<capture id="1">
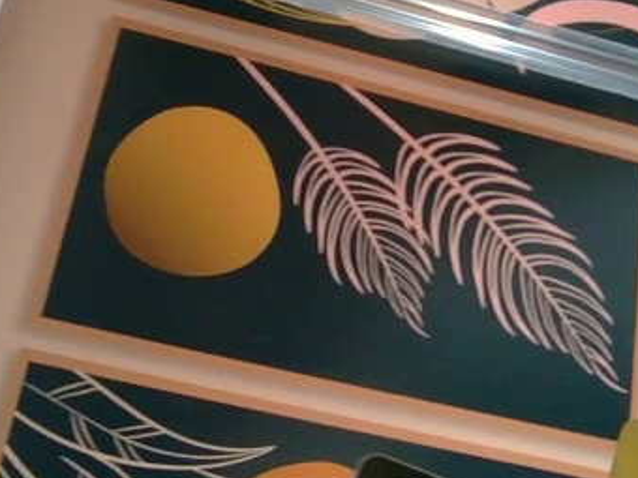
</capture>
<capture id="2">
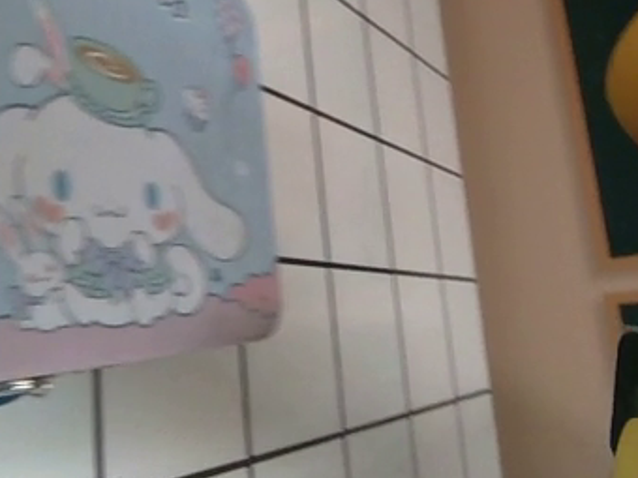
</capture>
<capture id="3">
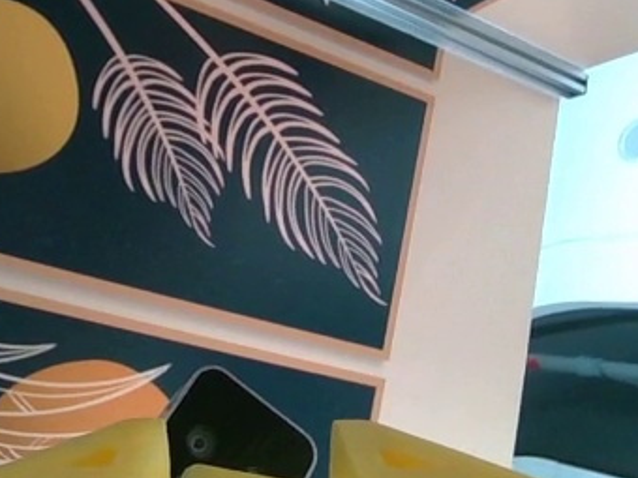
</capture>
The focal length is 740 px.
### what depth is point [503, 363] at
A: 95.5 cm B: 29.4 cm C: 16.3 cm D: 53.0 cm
A

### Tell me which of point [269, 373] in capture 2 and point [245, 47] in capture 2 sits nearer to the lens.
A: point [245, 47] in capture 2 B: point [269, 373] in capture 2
A

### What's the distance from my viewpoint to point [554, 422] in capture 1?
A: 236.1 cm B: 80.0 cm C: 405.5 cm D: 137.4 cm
B

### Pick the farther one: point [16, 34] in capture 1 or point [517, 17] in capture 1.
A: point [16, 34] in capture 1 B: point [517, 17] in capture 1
B

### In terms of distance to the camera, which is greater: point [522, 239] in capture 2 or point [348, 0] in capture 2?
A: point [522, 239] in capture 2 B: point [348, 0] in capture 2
A

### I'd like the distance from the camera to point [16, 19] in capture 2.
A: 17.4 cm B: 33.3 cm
A

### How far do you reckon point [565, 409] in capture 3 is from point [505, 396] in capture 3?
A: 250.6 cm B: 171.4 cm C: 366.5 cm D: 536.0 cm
B

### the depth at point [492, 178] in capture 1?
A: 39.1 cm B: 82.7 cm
B

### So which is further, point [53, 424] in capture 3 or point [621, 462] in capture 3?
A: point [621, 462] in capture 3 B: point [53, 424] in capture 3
A

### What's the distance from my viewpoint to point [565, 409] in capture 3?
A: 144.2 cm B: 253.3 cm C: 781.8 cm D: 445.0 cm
B

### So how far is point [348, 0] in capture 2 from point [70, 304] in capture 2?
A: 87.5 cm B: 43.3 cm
B

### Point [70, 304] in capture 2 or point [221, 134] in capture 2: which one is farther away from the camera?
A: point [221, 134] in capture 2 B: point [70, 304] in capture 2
A

